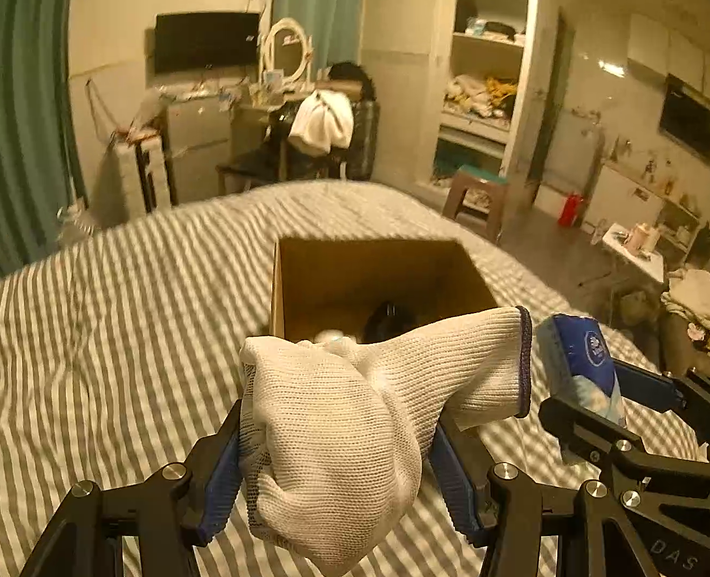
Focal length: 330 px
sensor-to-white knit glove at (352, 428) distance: 3 in.
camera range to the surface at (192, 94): 62 in.
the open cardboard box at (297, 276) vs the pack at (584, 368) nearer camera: The pack.
